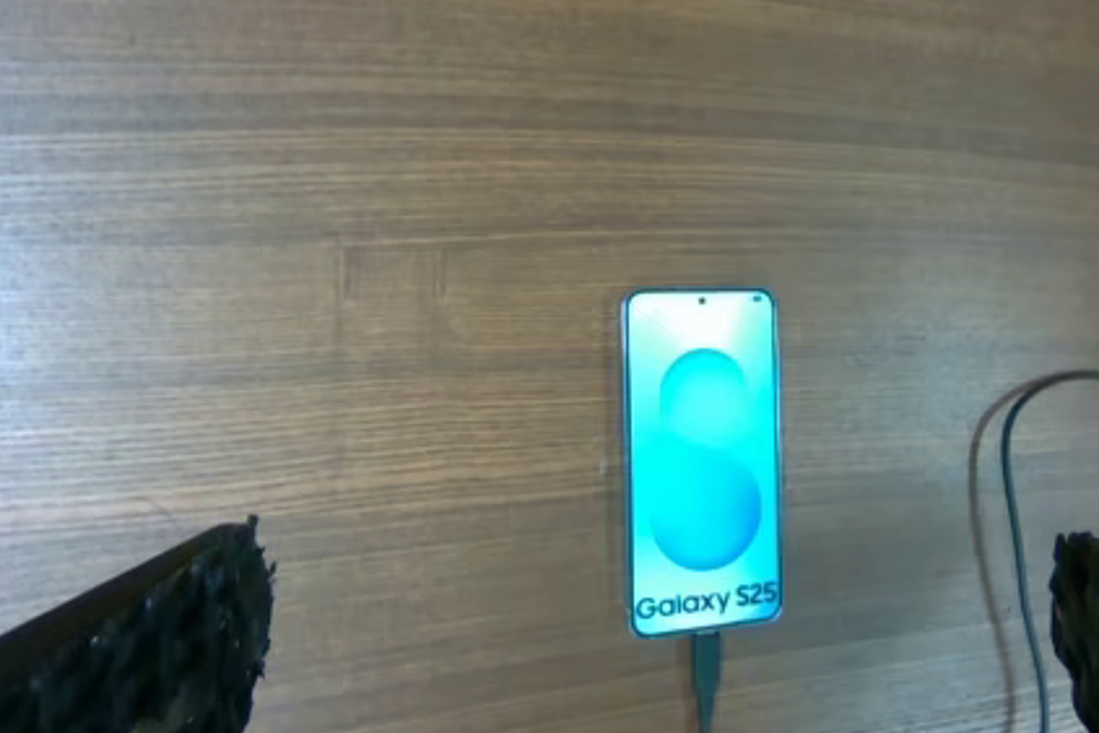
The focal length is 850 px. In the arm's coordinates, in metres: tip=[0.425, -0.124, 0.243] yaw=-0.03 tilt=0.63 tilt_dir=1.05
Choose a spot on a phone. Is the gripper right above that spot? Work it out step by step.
Phone: pixel (702, 331)
Where the gripper would land: (463, 415)
Gap right in the picture ≈ 0.100 m
Gap up in the picture ≈ 0.035 m
Picture right, in the arm's axes = (cos(yaw), sin(yaw)) = (cos(-0.03), sin(-0.03)) = (1.000, -0.030)
Picture up, in the arm's axes = (-sin(yaw), cos(yaw)) = (0.030, 1.000)
Move = gap right · picture right + gap up · picture up = 0.100 · (1.000, -0.030) + 0.035 · (0.030, 1.000) = (0.101, 0.032) m
New position = tip + move = (0.425, -0.124) + (0.101, 0.032) = (0.526, -0.092) m
Distance to move = √(0.101² + 0.032²) = 0.106 m
Lined up (within 0.02 m)? 0.106 ≥ 0.02, so no
